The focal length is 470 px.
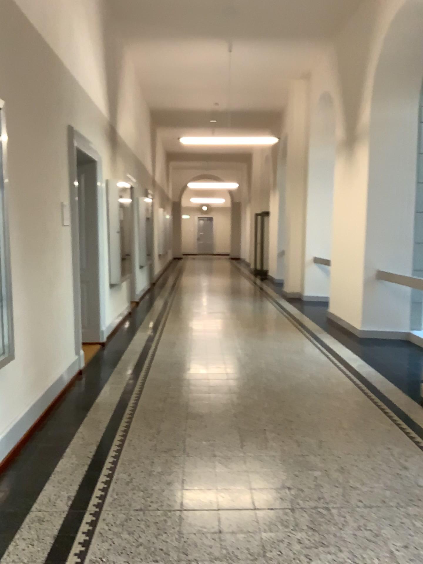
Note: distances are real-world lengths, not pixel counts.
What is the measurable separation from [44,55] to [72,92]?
921 millimetres

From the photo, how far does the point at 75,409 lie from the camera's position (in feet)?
12.7

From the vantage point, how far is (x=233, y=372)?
16.1 feet

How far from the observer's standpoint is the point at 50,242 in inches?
157

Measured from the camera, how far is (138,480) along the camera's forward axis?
111 inches

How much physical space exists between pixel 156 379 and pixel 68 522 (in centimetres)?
230

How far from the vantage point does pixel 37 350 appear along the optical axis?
3.64m

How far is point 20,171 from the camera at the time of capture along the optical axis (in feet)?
10.6

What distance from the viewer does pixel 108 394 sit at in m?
4.25

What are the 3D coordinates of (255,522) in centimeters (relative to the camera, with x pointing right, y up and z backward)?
(22, -124, -243)

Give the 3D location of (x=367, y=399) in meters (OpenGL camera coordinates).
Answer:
(1.37, -1.04, -4.18)

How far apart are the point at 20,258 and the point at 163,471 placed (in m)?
1.71

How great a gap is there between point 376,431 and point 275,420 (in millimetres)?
750

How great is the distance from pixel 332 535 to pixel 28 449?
2.01 metres

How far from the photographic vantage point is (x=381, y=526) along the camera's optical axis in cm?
240

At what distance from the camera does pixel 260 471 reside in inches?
115

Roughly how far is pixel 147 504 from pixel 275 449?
3.34 ft

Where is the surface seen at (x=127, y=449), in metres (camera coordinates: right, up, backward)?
(-0.57, -1.14, -3.20)
